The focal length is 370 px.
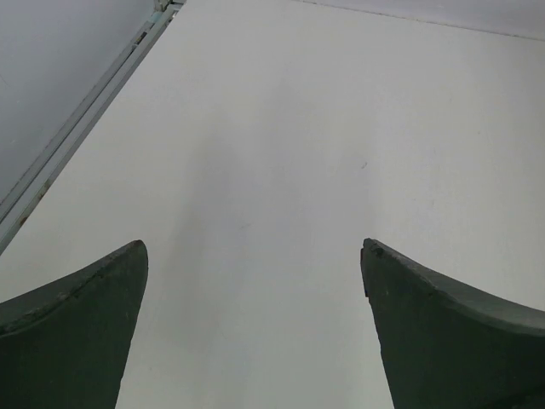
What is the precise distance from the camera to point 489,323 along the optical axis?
72 mm

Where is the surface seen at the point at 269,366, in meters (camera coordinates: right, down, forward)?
(-0.002, 0.097, 0.218)

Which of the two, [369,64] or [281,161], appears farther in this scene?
[369,64]

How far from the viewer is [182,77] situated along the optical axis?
36.7 centimetres

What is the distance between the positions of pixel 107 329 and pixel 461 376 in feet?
0.305

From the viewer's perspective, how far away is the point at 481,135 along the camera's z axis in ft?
1.120

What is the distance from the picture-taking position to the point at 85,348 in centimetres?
9.1

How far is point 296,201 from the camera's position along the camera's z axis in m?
0.289

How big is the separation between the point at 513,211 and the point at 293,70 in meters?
0.240

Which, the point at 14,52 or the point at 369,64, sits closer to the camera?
the point at 14,52

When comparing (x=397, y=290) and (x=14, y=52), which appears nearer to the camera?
(x=397, y=290)

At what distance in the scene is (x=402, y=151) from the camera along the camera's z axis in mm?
326

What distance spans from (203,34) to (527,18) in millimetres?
373

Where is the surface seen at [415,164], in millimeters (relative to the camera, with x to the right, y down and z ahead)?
(122, -35, 318)

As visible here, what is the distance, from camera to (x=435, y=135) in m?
0.339

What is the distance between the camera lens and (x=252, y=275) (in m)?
0.251

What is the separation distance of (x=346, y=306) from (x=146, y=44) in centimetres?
36.4
